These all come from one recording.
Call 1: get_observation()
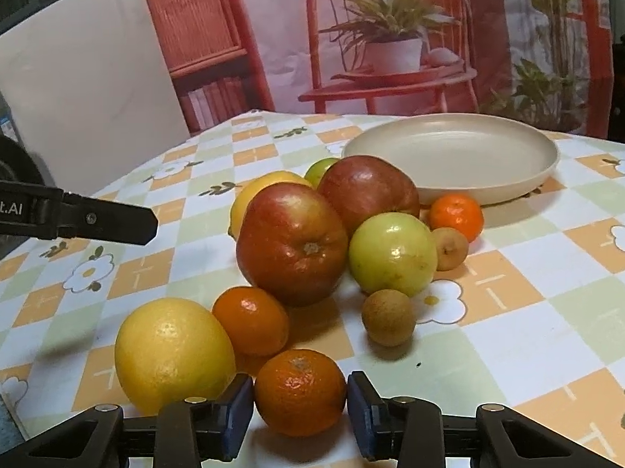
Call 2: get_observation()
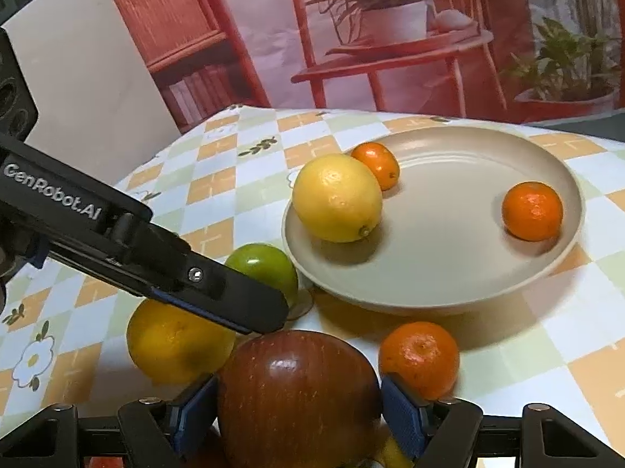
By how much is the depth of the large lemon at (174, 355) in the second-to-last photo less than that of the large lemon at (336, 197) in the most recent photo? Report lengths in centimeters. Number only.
8
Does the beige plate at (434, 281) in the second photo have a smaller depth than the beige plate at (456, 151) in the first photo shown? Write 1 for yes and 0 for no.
1
